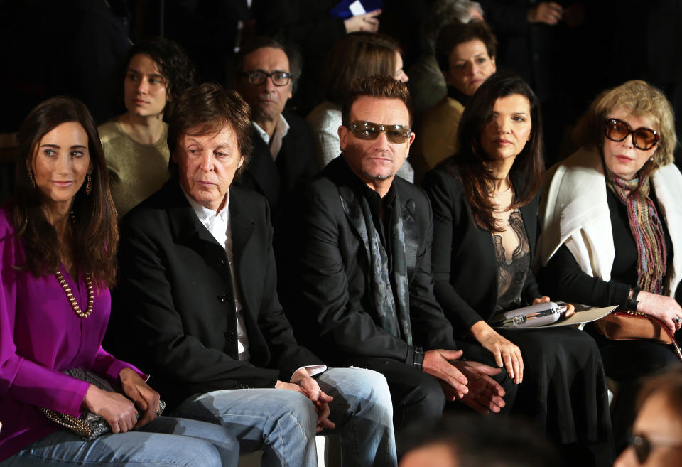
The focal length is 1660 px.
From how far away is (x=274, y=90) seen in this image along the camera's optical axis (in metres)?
7.54

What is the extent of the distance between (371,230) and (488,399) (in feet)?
2.39

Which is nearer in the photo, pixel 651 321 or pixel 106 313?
pixel 106 313

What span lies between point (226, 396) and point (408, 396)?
31.9 inches

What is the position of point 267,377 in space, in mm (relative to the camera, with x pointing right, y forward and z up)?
(-224, 5051, -438)

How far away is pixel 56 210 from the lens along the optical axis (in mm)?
4641

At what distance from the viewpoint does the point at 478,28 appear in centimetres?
866

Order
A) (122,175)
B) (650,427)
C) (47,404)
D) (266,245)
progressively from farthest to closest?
(122,175)
(266,245)
(47,404)
(650,427)

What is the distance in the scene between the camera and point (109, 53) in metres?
7.20

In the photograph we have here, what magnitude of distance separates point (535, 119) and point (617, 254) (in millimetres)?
783

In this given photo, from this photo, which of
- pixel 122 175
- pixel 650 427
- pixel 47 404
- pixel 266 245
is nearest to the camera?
pixel 650 427

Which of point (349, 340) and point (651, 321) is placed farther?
point (651, 321)

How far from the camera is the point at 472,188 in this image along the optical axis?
6.64m

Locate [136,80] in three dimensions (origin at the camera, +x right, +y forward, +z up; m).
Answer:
(-0.83, 6.72, 0.62)

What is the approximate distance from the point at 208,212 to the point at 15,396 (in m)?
1.27

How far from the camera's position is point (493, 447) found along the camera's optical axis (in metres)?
2.15

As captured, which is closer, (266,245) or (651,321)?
(266,245)

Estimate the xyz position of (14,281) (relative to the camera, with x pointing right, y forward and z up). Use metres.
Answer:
(-0.84, 4.28, -0.12)

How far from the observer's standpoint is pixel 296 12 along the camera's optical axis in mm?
8687

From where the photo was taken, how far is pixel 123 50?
736 centimetres

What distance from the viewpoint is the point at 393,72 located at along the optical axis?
787 centimetres

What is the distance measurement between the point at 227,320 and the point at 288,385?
0.91ft

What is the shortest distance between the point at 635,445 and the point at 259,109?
5156mm
